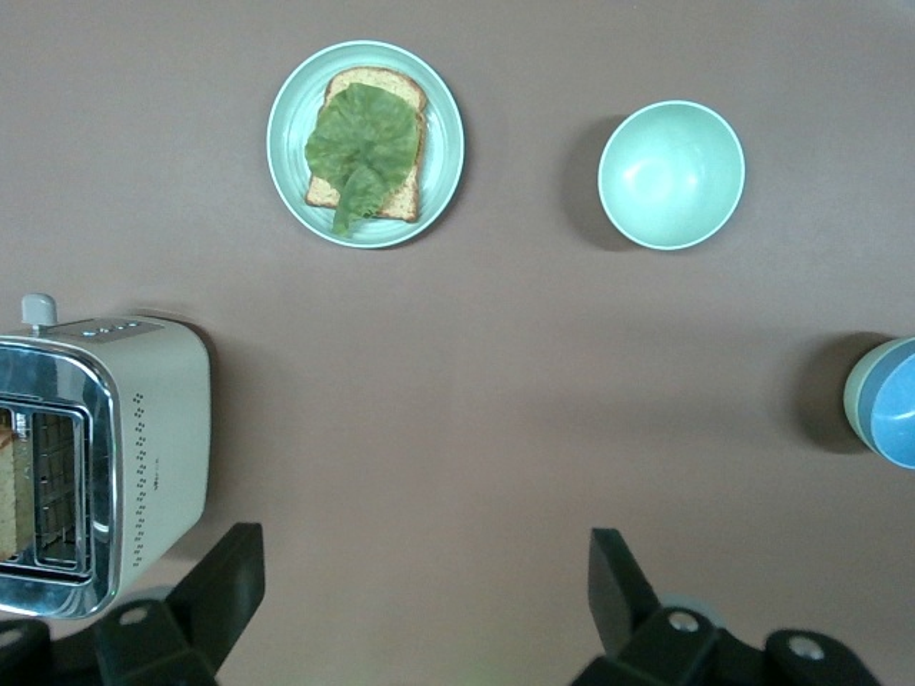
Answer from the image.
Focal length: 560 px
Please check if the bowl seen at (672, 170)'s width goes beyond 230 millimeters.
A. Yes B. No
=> B
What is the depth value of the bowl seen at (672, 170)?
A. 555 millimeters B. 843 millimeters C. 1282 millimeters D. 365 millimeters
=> A
